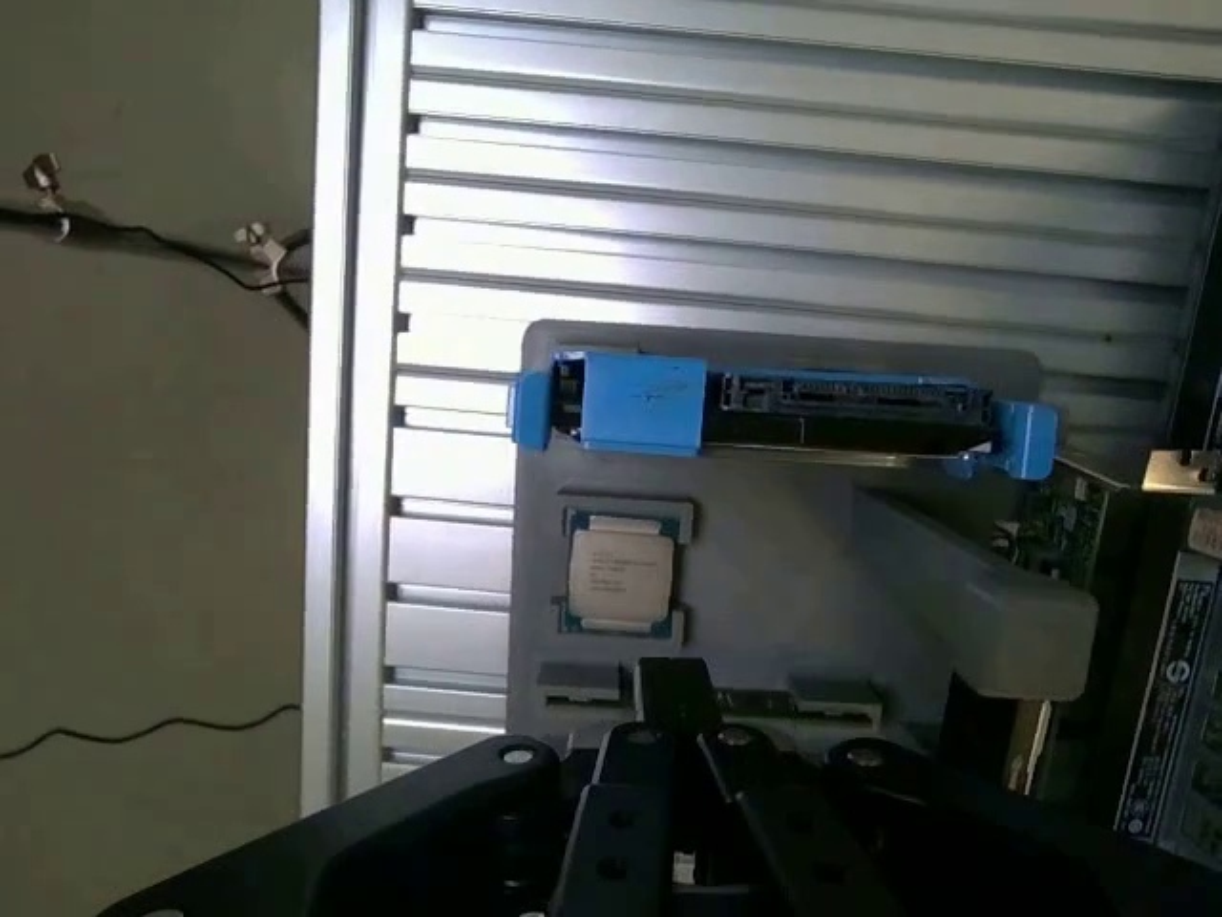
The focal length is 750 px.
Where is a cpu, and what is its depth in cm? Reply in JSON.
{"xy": [621, 574], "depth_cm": 30.7}
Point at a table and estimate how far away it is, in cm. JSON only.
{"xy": [764, 153], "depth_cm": 30.3}
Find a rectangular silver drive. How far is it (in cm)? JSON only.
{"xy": [785, 405], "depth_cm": 16.4}
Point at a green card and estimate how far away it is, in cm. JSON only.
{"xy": [1062, 533], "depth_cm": 25.4}
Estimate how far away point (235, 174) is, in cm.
108.6
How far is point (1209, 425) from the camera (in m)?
0.298
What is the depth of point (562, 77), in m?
0.298
